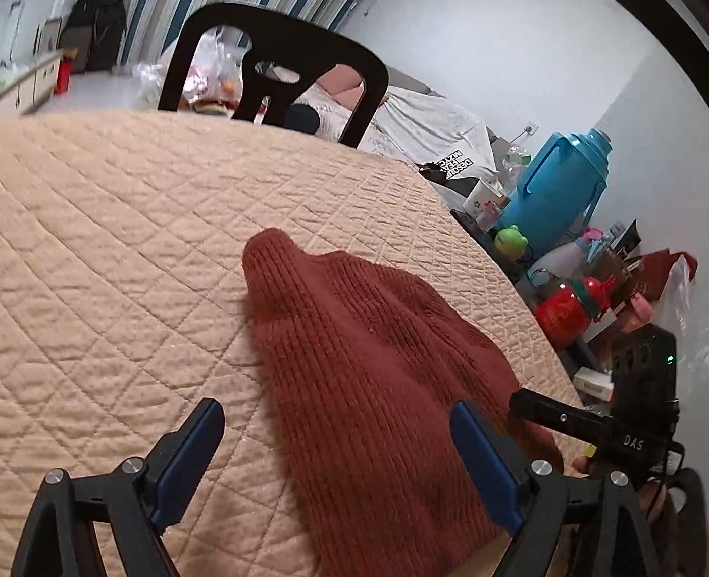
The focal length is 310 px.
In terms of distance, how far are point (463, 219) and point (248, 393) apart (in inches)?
19.07

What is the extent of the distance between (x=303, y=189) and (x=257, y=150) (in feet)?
0.27

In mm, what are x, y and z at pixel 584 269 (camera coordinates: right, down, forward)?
(447, -47, 482)

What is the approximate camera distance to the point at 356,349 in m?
0.13

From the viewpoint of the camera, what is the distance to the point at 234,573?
3.19 inches

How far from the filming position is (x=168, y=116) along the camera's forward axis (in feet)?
0.94

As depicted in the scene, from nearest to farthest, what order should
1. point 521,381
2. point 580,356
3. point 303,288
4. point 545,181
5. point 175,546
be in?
point 175,546
point 303,288
point 521,381
point 580,356
point 545,181

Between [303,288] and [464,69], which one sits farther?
[464,69]

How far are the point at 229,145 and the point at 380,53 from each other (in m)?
3.16

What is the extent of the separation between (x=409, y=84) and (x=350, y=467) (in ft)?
8.94

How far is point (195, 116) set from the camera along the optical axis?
1.037 ft

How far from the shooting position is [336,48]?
1.424ft

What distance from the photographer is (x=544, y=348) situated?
377 millimetres

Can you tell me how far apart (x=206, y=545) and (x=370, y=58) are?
656mm

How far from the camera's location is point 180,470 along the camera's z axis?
66 mm

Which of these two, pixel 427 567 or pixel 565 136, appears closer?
pixel 427 567

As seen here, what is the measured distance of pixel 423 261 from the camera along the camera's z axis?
335 mm

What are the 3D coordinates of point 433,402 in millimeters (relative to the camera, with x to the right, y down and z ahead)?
(41, 58, 149)

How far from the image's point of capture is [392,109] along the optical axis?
2118 millimetres

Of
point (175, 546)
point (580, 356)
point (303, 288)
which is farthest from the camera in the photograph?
point (580, 356)

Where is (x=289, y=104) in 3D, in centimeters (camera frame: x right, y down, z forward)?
(-11.1, -33.5, 48.3)

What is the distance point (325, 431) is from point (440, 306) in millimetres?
133

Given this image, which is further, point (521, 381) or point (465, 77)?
point (465, 77)
